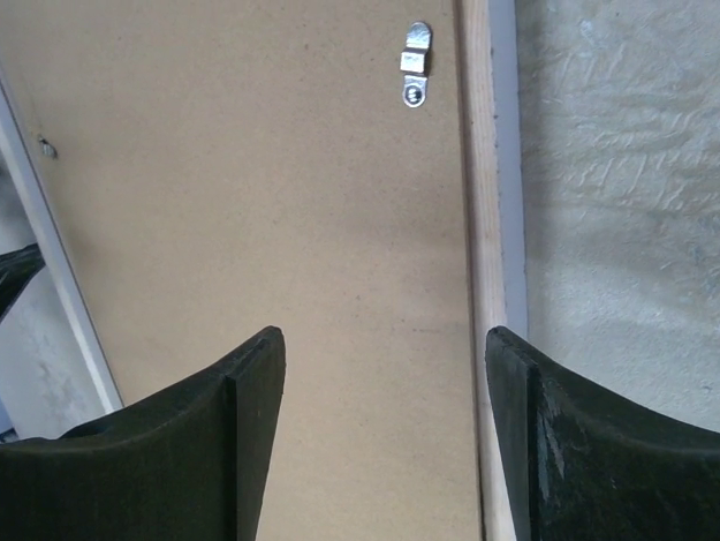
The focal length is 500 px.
Measure the gap from the fingertips to the small metal clip at (419, 34).
1. 99 mm 2. 49 mm
=> 1. 99 mm
Would a 200 mm advance of the TCP along its approach vector fall short of the plain brown backing board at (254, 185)?
1. Yes 2. No
=> 2. No
What's the horizontal offset of the plain brown backing board from the tool tip in this view?
1. right 63 mm 2. left 63 mm
=> 2. left 63 mm
